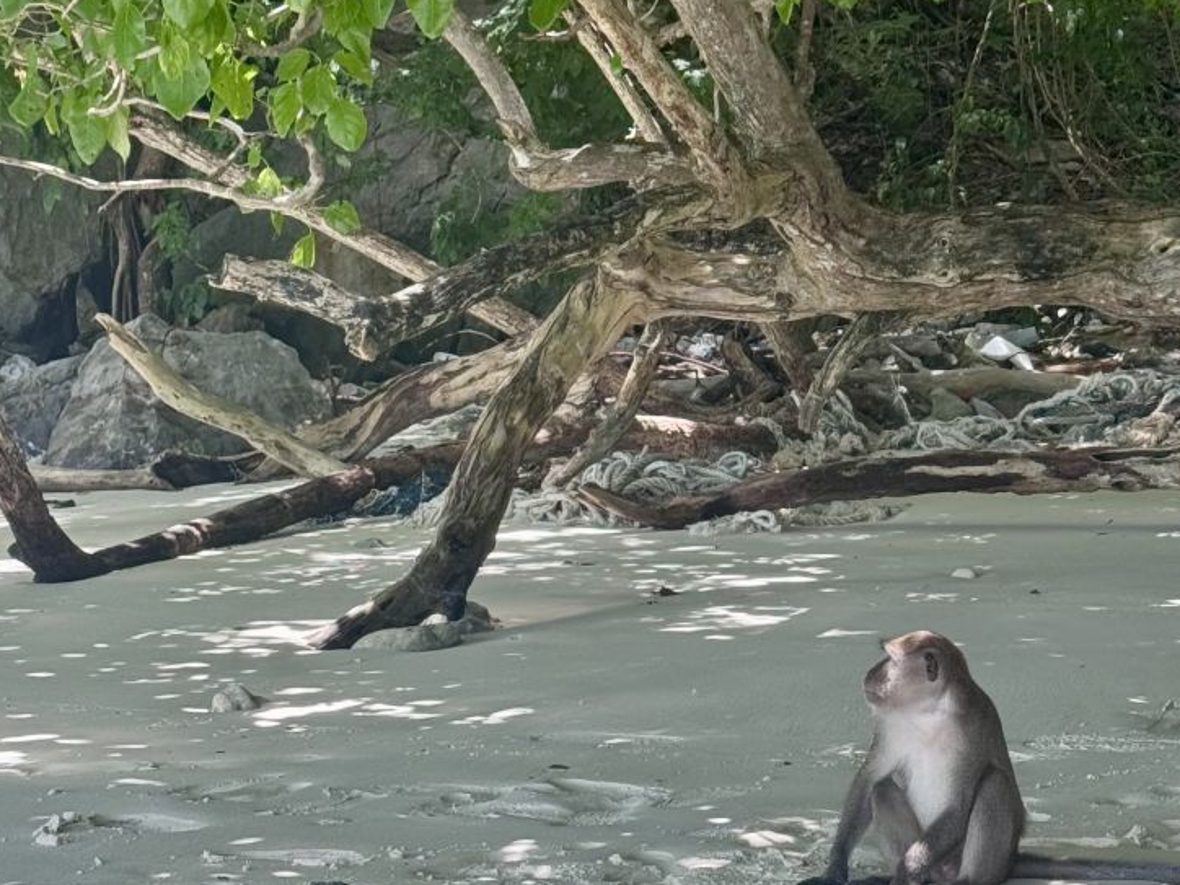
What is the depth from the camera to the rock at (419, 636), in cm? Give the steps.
Opposite edges: (359, 641), (470, 630)
True size across the line of sight ≈ 32.3 cm
Apparent size = √((470 - 359)² + (641 - 630)²) = 112 px
Focal length ≈ 2350 px
Distance = focal length · true size / apparent size = 2350 · 32.3 / 112 = 677.7 cm
